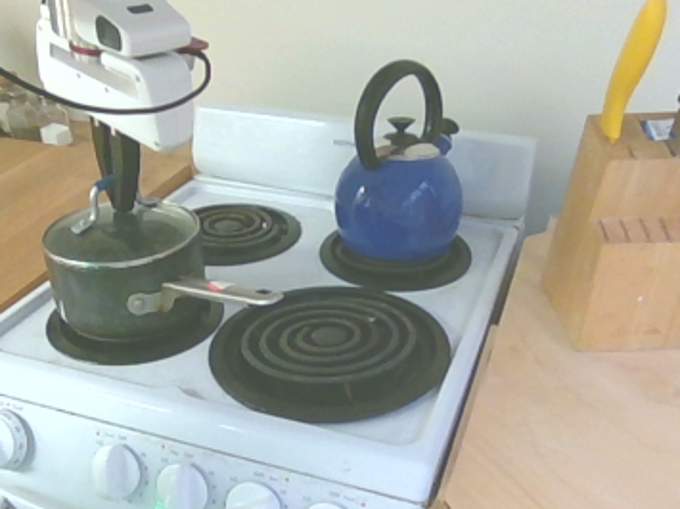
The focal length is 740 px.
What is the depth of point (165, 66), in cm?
59.8
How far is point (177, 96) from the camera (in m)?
0.610
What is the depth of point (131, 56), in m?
0.580
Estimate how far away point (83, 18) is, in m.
0.590
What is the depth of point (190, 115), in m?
0.627
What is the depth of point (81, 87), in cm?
67.3
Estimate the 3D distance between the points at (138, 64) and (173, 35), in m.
0.037
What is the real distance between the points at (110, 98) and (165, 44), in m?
0.086
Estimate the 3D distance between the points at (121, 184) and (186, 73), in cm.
14.8
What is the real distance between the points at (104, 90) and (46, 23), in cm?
9.3
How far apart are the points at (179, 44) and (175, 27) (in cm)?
1.3
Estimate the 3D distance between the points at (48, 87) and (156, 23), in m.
0.184
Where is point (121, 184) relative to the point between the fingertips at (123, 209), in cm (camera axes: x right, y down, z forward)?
0.7, -1.8, -3.2
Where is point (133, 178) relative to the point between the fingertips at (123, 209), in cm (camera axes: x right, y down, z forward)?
1.6, -2.5, -2.6
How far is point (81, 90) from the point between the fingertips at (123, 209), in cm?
12.0
